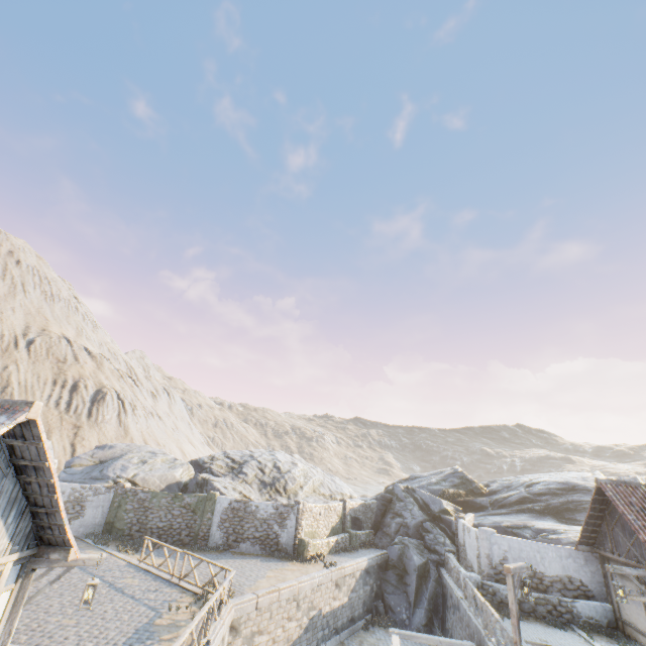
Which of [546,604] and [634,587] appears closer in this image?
[634,587]

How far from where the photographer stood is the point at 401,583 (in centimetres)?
2195

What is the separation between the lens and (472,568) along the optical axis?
18547 mm

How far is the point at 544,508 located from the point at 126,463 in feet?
112

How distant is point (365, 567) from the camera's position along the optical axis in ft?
70.0

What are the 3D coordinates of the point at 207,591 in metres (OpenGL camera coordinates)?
(-4.87, -11.33, -13.61)

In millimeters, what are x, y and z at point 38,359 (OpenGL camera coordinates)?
(-43902, -5692, -49906)

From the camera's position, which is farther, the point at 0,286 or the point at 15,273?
the point at 15,273

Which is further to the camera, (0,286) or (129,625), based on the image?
(0,286)

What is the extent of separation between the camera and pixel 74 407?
45.1 metres

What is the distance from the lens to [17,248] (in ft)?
237

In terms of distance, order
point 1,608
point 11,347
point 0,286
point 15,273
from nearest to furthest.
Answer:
point 1,608, point 11,347, point 0,286, point 15,273

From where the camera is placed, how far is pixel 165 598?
13.2m

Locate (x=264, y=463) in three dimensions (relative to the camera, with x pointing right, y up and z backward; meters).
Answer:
(-5.83, -14.15, -32.47)

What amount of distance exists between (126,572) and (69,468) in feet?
46.6

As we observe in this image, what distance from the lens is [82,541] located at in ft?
64.9

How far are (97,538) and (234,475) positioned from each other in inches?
445

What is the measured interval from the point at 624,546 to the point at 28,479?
20566mm

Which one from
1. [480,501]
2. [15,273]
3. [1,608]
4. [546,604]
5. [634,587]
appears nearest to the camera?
[1,608]

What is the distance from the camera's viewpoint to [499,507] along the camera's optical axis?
95.4 ft

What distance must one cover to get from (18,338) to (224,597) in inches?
2354

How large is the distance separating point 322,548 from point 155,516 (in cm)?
1136

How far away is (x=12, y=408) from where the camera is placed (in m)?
6.08
